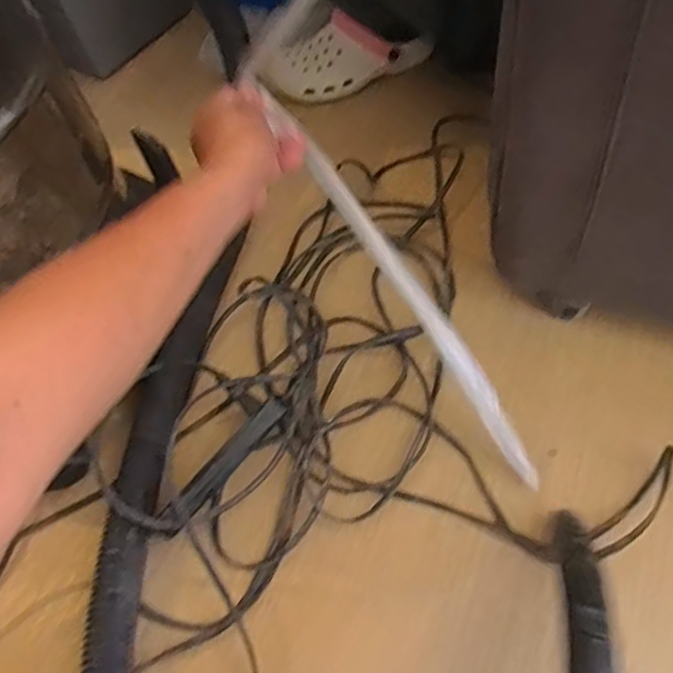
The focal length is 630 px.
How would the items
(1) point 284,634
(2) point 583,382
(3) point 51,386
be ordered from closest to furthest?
(3) point 51,386, (1) point 284,634, (2) point 583,382

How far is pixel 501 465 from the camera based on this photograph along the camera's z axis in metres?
0.572

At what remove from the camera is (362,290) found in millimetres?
672

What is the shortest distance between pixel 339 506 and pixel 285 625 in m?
0.097

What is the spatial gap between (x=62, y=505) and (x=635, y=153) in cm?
55.8

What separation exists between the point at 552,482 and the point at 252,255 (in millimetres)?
388

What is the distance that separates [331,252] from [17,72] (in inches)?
14.12

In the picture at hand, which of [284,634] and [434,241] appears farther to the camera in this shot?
[434,241]

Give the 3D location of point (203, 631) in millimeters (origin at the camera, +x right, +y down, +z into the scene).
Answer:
(-103, 230, 537)

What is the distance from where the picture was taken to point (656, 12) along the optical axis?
0.316 metres

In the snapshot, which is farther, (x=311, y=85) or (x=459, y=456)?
(x=311, y=85)

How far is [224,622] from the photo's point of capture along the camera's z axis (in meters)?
0.538

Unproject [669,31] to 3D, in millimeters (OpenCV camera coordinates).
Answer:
(187, -171, 326)

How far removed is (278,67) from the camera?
2.633ft

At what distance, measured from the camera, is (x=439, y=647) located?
0.513m

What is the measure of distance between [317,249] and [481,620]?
15.61 inches

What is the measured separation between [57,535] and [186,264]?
0.346 m

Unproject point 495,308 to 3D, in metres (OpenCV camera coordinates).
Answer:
(0.165, -0.030, 0.644)

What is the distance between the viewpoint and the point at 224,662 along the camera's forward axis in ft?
1.720

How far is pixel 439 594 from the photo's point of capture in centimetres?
53.1

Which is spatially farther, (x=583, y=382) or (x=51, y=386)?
(x=583, y=382)

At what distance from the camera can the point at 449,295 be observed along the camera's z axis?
0.653 metres

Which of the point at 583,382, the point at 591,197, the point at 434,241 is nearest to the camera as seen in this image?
the point at 591,197
